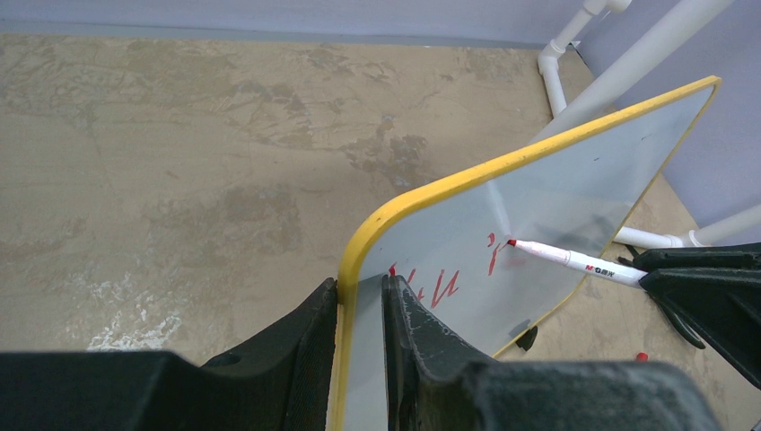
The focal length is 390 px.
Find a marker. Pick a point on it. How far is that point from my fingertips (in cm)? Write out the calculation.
Where the fingertips would meet: at (365, 282), depth ~ 14.8 cm
Marker: at (600, 268), depth ~ 20.9 cm
Forward = object depth - fingertip depth = 20.9 - 14.8 = 6.1 cm
Right of the fingertips ~ 12.5 cm
Down from the fingertips ~ 0.3 cm
Total distance = sqrt(forward**2 + right**2 + down**2) = sqrt(6.1**2 + 12.5**2 + 0.3**2) = 13.9 cm
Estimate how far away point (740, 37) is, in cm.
63.9
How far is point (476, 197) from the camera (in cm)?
16.0
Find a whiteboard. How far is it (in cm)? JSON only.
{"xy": [553, 195], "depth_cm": 21.6}
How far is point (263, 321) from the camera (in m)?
0.345
